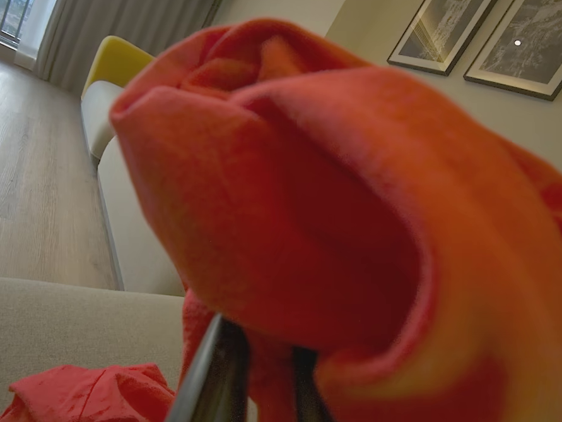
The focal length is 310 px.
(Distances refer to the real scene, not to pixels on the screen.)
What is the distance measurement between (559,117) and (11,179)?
2172 mm

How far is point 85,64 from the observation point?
2829 mm

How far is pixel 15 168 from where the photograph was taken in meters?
1.22

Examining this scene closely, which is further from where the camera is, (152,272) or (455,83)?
(455,83)

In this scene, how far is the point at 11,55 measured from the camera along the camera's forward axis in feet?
8.34

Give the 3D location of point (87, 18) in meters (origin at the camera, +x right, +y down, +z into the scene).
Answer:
(-1.747, -1.741, 2.697)

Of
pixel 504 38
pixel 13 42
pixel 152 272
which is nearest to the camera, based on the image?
pixel 152 272

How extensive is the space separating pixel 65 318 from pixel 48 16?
3465 millimetres

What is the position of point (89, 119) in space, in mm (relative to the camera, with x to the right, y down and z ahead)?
(-1116, -534, 1770)

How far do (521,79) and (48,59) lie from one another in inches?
137.19

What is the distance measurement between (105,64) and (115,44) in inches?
6.27

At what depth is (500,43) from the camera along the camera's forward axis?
1477 mm

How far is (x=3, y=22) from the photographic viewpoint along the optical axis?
250.0 centimetres

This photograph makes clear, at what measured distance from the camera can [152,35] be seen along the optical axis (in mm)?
3053

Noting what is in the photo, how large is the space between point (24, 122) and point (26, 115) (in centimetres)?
14.2

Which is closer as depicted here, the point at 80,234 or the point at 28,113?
the point at 80,234

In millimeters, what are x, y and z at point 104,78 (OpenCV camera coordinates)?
(-1328, -997, 2278)

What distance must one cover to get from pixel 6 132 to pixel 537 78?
8.026ft

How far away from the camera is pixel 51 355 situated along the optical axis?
29.8 centimetres

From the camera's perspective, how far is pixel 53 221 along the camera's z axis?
1071 millimetres

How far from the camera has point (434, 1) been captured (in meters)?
1.76

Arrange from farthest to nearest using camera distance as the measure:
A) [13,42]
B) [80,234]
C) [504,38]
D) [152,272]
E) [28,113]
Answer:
[13,42] > [28,113] > [504,38] > [80,234] > [152,272]

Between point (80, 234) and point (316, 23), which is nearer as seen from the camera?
point (80, 234)
